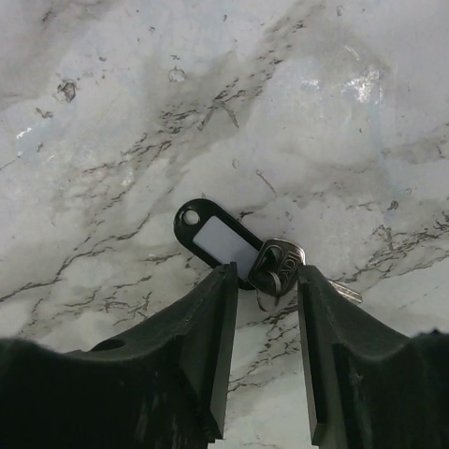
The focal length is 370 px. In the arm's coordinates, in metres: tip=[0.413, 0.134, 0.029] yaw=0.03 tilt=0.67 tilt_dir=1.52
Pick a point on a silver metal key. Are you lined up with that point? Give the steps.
Silver metal key: at (272, 275)
Where the gripper would land if lowered straight down: (266, 268)
Offset right in the picture ≈ 0.002 m
Offset up in the picture ≈ -0.003 m
Picture right, in the arm's axes = (cos(yaw), sin(yaw)) = (cos(0.03), sin(0.03)) = (1.000, 0.030)
Picture up, in the arm's axes = (-sin(yaw), cos(yaw)) = (-0.030, 1.000)
Move = offset right × picture right + offset up × picture up = 0.002 × (1.000, 0.030) + (-0.003) × (-0.030, 1.000) = (0.002, -0.003) m
New position = tip + move = (0.413, 0.134) + (0.002, -0.003) = (0.415, 0.131) m
Length of the move = √(0.002² + (-0.003)²) = 0.004 m
Lined up (within 0.02 m)? 0.004 < 0.02, so yes
